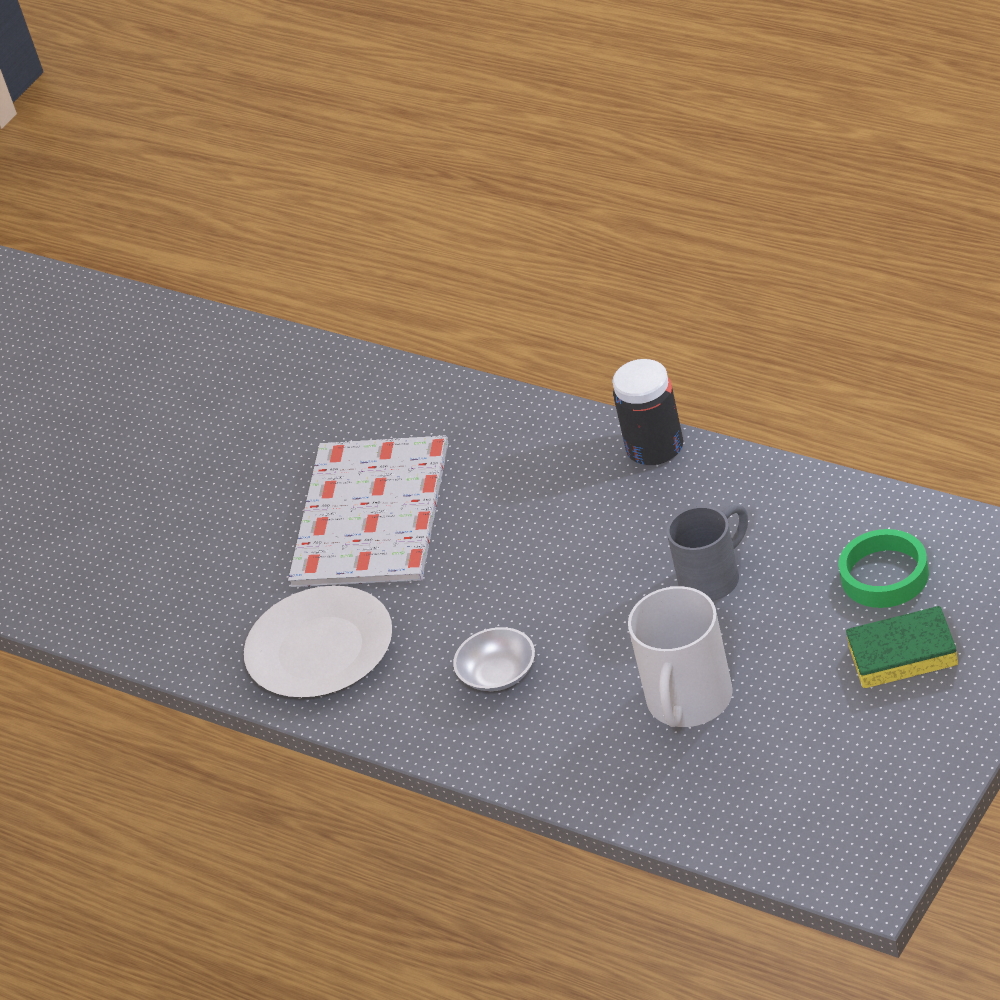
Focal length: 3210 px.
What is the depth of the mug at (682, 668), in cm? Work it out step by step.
Actual size ~ 14.3 cm
Opposite edges: (665, 588), (695, 725)
Size in pixels = sqrt((695 - 665)**2 + (725 - 588)**2) = 140 px
Depth = focal length * actual size / size in pixels = 3210 * 14.3 / 140 = 327.9 cm
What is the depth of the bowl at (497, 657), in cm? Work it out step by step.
Actual size ~ 8.5 cm
Opposite edges: (459, 677), (530, 641)
Size in pixels = sqrt((530 - 459)**2 + (677 - 641)**2) = 80 px
Depth = focal length * actual size / size in pixels = 3210 * 8.5 / 80 = 341.1 cm
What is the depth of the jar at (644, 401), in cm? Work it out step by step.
Actual size ~ 12.0 cm
Opposite edges: (635, 360), (658, 463)
Size in pixels = sqrt((658 - 635)**2 + (463 - 360)**2) = 106 px
Depth = focal length * actual size / size in pixels = 3210 * 12.0 / 106 = 363.4 cm
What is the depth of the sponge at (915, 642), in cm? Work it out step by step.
Actual size ~ 10.2 cm
Opposite edges: (853, 659), (950, 634)
Size in pixels = sqrt((950 - 853)**2 + (659 - 634)**2) = 100 px
Depth = focal length * actual size / size in pixels = 3210 * 10.2 / 100 = 327.4 cm
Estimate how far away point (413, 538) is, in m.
3.57
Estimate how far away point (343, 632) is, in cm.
349.0
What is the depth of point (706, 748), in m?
3.27
